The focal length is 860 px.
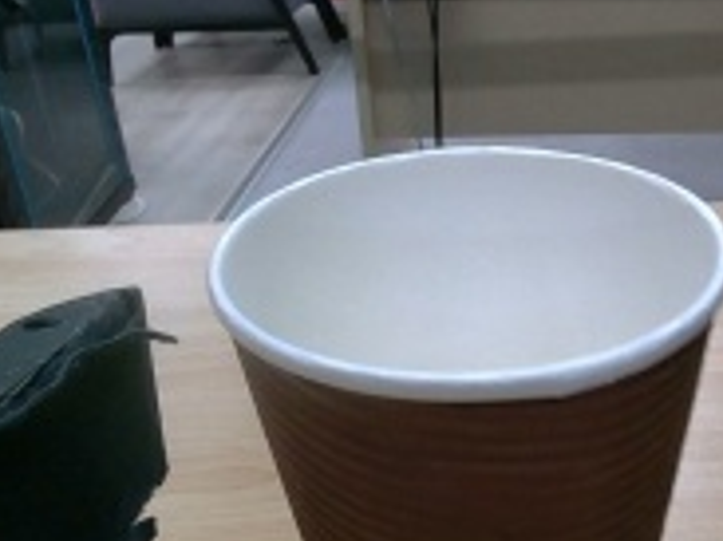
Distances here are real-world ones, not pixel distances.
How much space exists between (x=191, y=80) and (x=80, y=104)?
136.6cm

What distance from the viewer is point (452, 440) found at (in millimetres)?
115

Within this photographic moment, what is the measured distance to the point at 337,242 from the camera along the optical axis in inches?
7.11

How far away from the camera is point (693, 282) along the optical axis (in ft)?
0.48

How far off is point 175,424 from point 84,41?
1869 millimetres

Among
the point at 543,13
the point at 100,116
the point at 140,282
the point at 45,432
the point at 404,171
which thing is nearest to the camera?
the point at 45,432

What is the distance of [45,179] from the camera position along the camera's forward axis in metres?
1.79

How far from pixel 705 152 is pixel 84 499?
2363 mm

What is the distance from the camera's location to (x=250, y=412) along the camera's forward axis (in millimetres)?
298

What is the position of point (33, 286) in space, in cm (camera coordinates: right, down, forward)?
(-13.9, 0.7, 40.0)

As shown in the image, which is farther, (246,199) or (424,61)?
(246,199)

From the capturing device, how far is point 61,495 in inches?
3.01

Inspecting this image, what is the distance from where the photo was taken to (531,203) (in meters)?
0.18

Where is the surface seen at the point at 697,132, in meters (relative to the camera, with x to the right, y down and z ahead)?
(0.592, -0.246, 1.446)

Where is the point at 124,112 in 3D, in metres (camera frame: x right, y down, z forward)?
(-0.757, -0.518, 2.972)

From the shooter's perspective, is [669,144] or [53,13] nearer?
[53,13]

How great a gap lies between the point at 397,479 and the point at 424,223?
0.08 metres

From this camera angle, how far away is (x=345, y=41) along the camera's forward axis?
12.091ft

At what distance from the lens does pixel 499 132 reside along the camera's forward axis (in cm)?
149.7

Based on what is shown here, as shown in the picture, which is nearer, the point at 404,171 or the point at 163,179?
the point at 404,171

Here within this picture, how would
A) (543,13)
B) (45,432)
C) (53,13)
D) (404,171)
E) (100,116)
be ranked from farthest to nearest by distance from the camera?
(100,116) > (53,13) > (543,13) > (404,171) > (45,432)

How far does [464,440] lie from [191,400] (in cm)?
20.7
